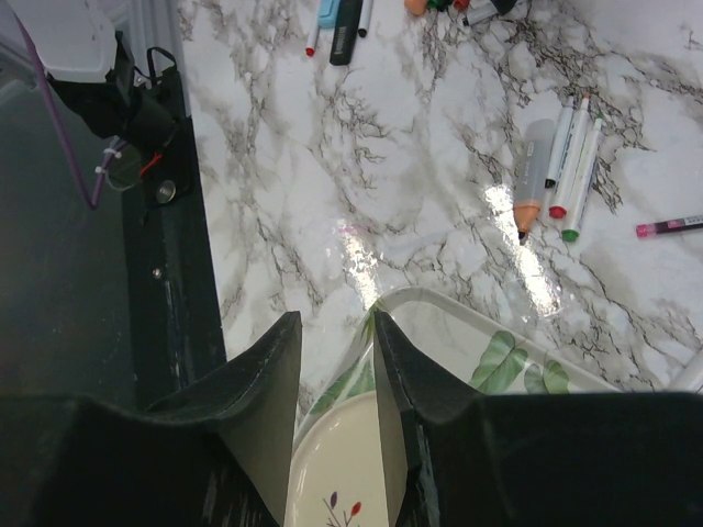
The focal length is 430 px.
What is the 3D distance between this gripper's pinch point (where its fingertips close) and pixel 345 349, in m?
0.24

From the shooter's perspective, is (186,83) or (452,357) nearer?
(452,357)

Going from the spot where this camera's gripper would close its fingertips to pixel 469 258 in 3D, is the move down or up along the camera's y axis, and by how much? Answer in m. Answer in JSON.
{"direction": "up", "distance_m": 0.026}

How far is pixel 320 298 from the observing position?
0.41 meters

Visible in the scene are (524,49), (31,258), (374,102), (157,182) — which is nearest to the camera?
(524,49)

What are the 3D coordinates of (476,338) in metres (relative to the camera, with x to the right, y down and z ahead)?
(0.098, 0.059, 0.347)

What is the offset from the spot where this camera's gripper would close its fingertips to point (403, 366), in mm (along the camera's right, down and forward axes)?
(17, 2, -54)

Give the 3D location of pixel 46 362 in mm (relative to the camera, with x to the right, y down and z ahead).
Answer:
(-388, 122, 538)

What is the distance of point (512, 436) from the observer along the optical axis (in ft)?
0.10

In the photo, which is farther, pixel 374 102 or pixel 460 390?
pixel 374 102

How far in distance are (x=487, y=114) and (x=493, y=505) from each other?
408mm

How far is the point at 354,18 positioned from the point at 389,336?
1.496 ft

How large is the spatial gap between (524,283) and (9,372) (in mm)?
640

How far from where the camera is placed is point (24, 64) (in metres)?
0.69

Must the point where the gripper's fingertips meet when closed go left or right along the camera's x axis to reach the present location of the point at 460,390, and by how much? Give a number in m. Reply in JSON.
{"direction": "right", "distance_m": 0.026}

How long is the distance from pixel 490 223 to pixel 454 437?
1.138 ft

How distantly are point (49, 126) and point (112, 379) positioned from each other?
0.44 m

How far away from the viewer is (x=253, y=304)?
44.3cm

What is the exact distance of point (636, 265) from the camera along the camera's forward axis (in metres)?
0.32

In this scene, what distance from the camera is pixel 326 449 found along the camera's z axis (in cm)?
36.2

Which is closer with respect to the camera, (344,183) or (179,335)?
(344,183)

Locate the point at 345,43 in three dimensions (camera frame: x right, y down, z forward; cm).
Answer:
(-1.0, -24.1, 46.3)

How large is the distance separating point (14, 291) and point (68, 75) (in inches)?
13.91

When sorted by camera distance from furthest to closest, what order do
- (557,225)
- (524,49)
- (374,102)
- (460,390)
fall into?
(374,102), (524,49), (557,225), (460,390)

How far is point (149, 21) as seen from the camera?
2.075ft

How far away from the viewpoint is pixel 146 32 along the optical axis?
0.63m

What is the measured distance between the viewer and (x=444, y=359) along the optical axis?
0.35 meters
